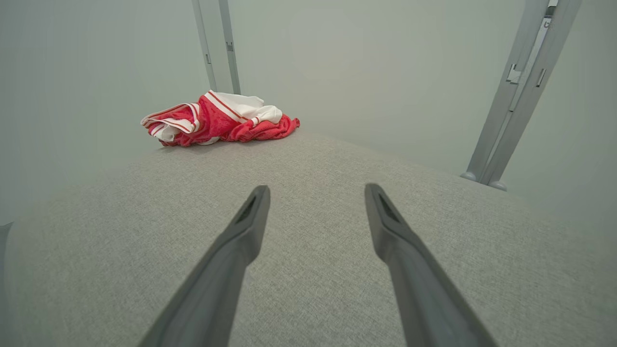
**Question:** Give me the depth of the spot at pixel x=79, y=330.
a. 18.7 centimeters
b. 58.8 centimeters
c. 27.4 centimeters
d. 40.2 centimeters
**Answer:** a. 18.7 centimeters

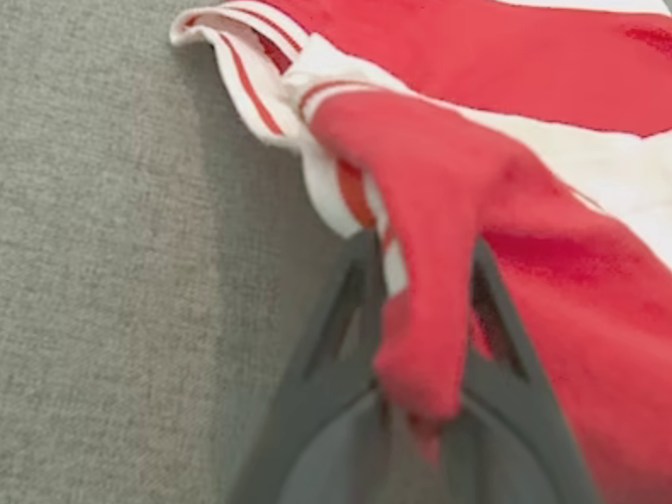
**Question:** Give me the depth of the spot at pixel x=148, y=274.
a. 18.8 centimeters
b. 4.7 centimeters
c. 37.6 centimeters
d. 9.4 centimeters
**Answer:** a. 18.8 centimeters

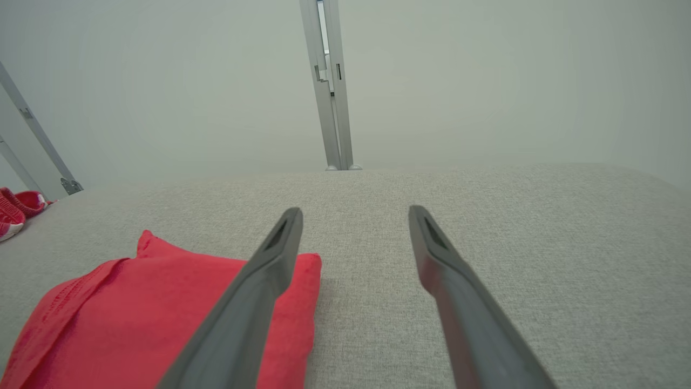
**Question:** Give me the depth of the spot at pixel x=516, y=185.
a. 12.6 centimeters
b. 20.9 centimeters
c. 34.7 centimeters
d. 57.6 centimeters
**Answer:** c. 34.7 centimeters

